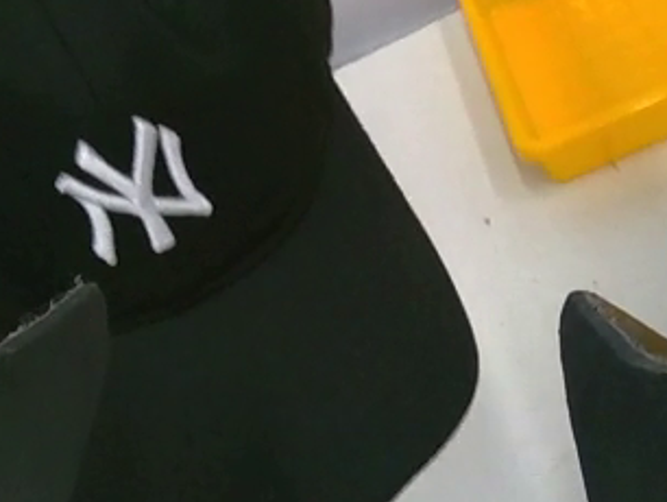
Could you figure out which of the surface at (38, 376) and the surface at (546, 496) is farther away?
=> surface at (546, 496)
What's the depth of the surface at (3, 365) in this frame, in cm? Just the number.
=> 10.9
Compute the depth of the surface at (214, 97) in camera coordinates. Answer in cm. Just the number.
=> 22.4
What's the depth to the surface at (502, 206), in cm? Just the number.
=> 67.7
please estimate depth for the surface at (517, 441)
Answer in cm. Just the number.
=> 57.2
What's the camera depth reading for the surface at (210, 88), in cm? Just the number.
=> 22.2
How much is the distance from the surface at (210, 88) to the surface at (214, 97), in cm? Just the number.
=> 0.3
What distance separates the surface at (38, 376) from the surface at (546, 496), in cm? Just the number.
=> 48.0
